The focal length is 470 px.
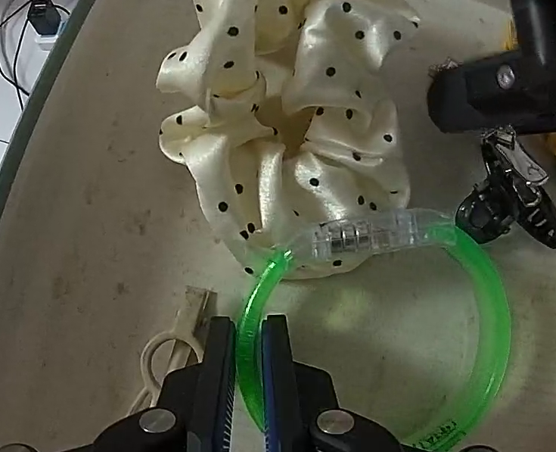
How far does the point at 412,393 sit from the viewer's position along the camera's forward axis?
0.13 m

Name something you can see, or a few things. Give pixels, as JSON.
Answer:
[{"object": "glossy translucent green bangle", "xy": [491, 298]}]

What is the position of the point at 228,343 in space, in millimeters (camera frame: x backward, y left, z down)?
(-108, 12, 28)

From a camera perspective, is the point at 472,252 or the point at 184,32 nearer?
the point at 472,252

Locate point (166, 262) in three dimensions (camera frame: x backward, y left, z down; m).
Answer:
(-0.137, 0.033, 0.011)

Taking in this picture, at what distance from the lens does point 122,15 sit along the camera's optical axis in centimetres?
14.4

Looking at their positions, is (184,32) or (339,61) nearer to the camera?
(339,61)

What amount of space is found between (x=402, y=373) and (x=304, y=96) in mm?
85

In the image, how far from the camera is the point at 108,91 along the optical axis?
0.15m

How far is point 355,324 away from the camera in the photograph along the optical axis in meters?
0.14

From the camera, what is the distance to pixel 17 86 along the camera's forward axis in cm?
74.2

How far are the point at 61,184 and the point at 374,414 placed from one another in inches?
4.72

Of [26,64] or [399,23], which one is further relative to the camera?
[26,64]

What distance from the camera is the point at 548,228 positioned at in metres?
0.13

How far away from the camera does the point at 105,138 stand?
144mm

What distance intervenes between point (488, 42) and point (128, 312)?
163mm

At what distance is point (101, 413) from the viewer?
0.416ft

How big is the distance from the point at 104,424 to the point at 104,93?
108 mm
